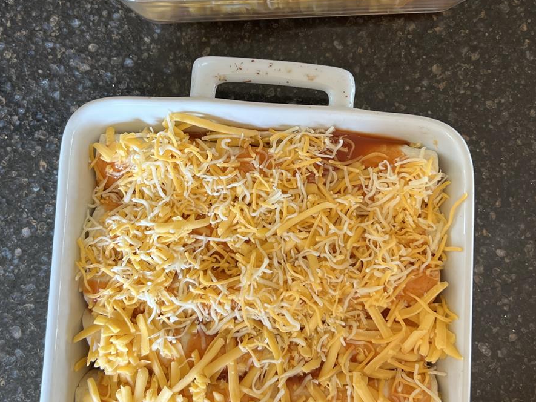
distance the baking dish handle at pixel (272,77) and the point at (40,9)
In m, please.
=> 0.158
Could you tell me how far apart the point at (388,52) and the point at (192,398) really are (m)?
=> 0.231
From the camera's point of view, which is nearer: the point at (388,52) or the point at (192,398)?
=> point at (192,398)
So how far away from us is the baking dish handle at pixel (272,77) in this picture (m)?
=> 0.413
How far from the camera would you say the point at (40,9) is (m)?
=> 0.464
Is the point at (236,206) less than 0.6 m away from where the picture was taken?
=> Yes
